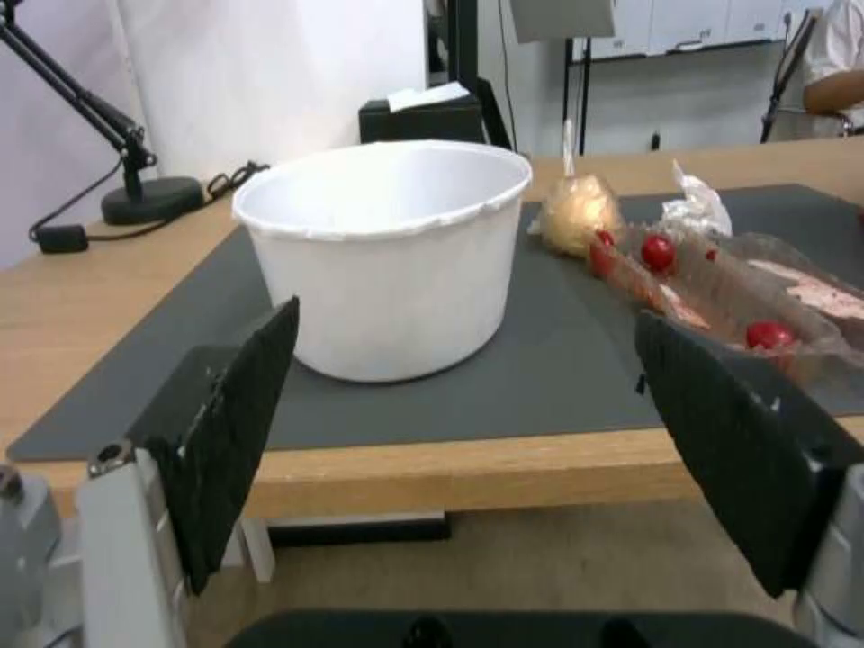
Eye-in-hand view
The estimated width of the white bowl seen at (418, 291) is seven inches.
Relative to the camera, the white bowl seen at (418, 291) sits at a depth of eleven inches.
